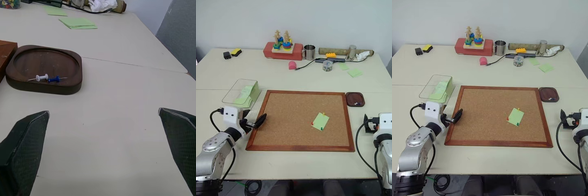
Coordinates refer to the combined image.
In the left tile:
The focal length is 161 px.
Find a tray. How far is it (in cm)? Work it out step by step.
Pixel: (43, 69)
Endpoints: (7, 65), (82, 73)
Size in the image = sqrt((82 - 7)**2 + (73 - 65)**2) = 75 px
Actual size ~ 9.1 cm
Depth = focal length * actual size / size in the image = 161 * 9.1 / 75 = 19.5 cm
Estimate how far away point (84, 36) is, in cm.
35.0
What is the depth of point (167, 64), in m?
0.330
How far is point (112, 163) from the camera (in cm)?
13.5
